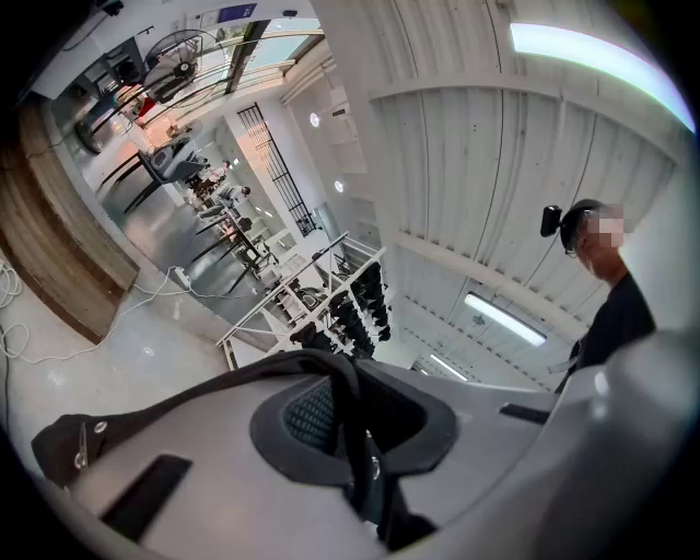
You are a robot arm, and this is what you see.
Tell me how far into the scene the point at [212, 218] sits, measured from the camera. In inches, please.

138.2 in

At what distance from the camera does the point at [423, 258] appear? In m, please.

2.746 m

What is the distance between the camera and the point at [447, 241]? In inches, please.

83.1 in

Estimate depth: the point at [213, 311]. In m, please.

1.460 m

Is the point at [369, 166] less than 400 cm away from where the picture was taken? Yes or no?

yes

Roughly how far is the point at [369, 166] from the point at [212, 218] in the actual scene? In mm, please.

4224 mm

